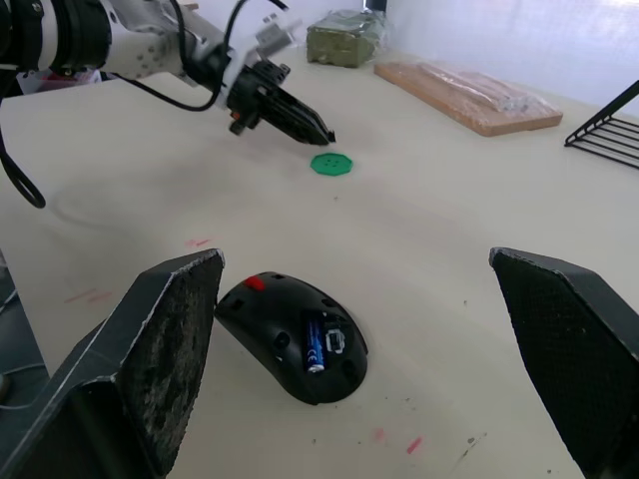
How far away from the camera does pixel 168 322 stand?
0.226 ft

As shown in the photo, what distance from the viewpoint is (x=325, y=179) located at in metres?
0.41

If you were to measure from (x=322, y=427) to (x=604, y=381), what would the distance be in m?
0.17

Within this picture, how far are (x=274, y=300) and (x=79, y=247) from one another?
190 millimetres

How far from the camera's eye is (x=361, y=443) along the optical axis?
0.666 ft

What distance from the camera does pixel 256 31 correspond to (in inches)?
13.73

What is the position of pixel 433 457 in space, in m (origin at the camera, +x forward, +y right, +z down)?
(0.198, 0.060, 0.114)

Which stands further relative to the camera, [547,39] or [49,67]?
[547,39]

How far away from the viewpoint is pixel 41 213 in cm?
35.7

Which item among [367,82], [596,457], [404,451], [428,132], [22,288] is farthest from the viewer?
[367,82]

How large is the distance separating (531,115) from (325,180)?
0.32m

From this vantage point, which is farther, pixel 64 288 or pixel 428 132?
pixel 428 132

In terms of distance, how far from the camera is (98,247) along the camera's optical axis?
32.1 centimetres

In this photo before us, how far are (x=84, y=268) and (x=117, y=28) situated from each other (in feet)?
0.64

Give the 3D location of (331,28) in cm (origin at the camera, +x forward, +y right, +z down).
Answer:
(71.0, 2.6, -38.3)

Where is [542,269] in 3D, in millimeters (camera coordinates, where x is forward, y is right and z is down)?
(78, 46, 7)

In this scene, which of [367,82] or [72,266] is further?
[367,82]

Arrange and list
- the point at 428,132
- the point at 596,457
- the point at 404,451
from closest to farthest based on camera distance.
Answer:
the point at 596,457 < the point at 404,451 < the point at 428,132

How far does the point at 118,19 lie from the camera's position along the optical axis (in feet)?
1.03

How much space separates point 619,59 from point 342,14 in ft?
1.66

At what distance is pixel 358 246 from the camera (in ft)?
1.07

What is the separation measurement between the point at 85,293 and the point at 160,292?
0.850 feet

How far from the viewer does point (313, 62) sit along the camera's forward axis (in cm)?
74.7
